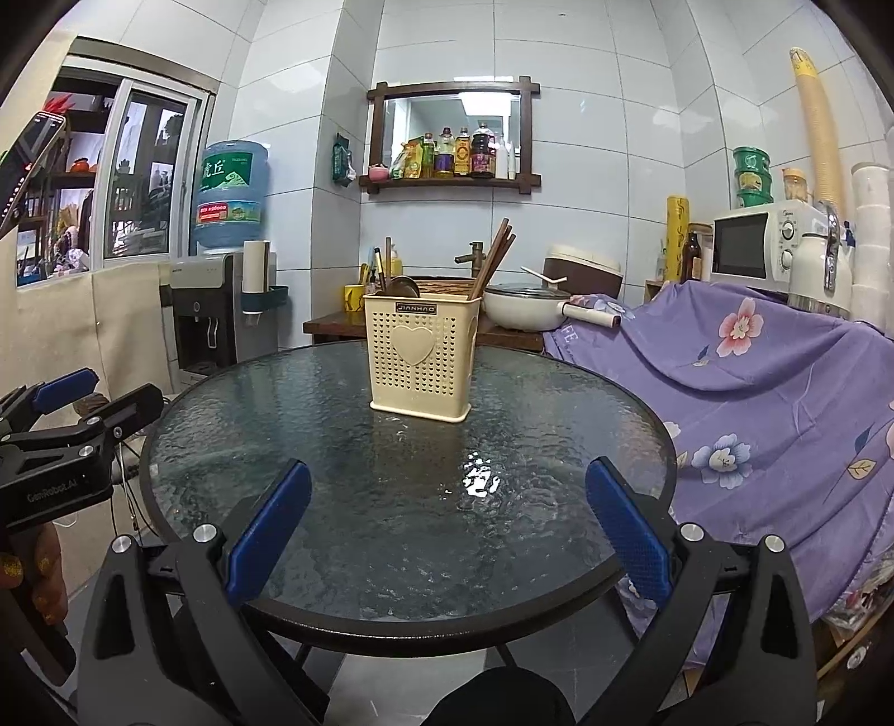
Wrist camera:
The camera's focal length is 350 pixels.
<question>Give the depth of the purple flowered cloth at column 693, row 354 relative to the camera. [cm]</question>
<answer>approximately 73.8 centimeters</answer>
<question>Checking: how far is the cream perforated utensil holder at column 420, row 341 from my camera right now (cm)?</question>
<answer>approximately 42.0 centimeters</answer>
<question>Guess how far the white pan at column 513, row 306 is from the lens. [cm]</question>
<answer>approximately 99.6 centimeters</answer>
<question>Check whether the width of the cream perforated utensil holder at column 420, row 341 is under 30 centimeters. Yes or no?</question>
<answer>yes</answer>
